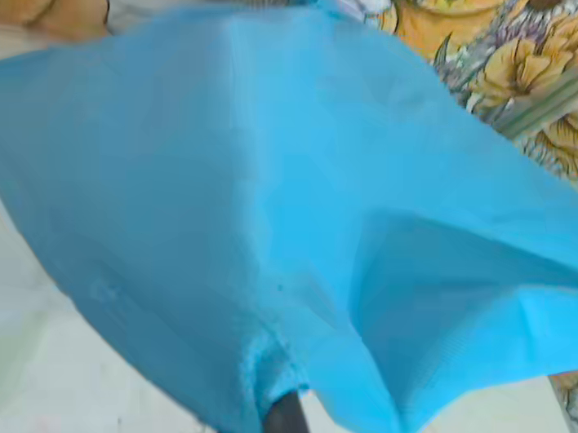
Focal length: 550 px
Given point [562, 112] and point [33, 11], the farther one from the lens is point [562, 112].
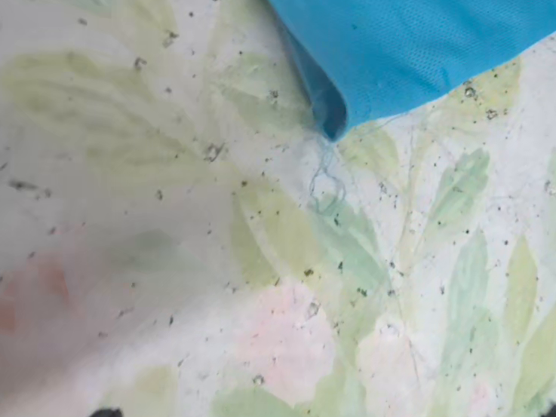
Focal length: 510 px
Given point [338, 394] and point [75, 26], the farther one from the lens is point [338, 394].
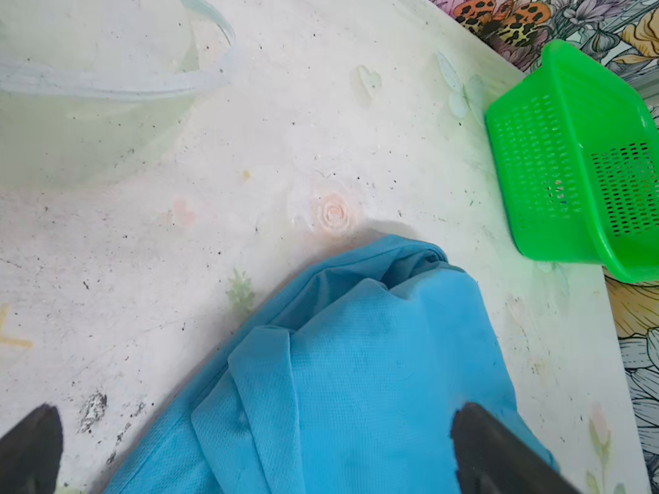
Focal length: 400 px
Given point [330, 87] and point [625, 318], the farther one from the lens is point [625, 318].
